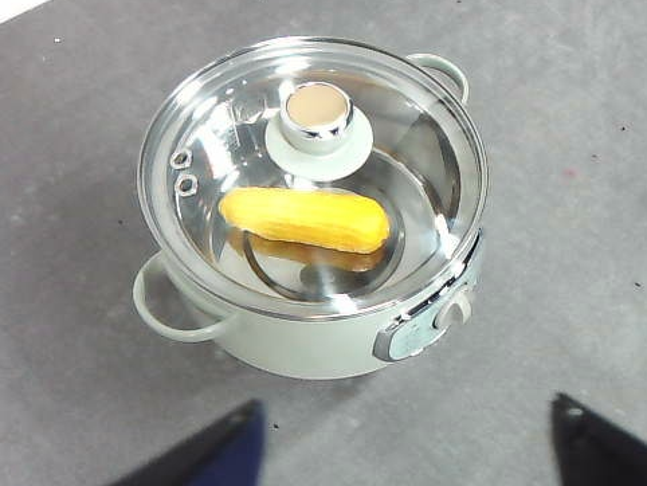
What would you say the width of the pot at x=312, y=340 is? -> 23.0 centimeters
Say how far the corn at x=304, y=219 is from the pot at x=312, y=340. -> 10.0 centimeters
